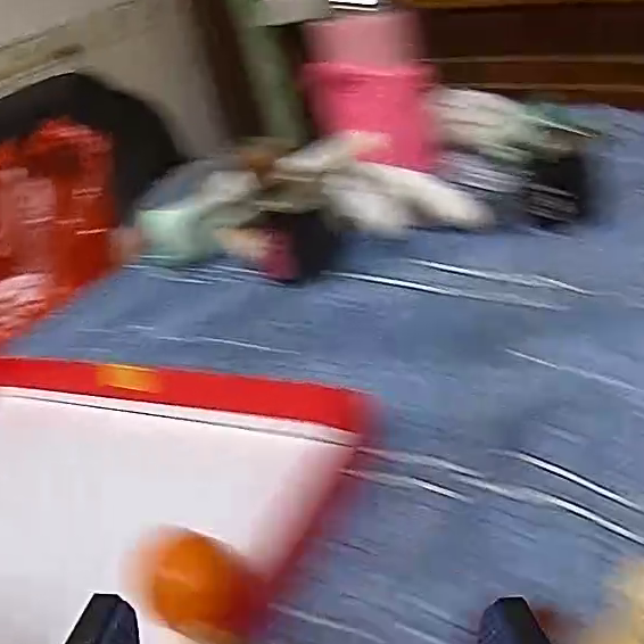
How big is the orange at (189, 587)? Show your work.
Physical span ≈ 3.2 cm
Opposite edges: (176, 629), (207, 536)
Span in the image = sqrt((207 - 176)^2 + (629 - 536)^2) = 98 px
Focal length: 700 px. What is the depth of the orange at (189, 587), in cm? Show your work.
Distance from the camera = focal length * physical span / span in the image = 700 * 3.2 / 98 = 22.9 cm
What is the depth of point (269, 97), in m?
1.643
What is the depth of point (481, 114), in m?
0.535
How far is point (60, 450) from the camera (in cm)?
34.7
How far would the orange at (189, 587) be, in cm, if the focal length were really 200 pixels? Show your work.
Distance from the camera = focal length * physical span / span in the image = 200 * 3.2 / 98 = 6.5 cm
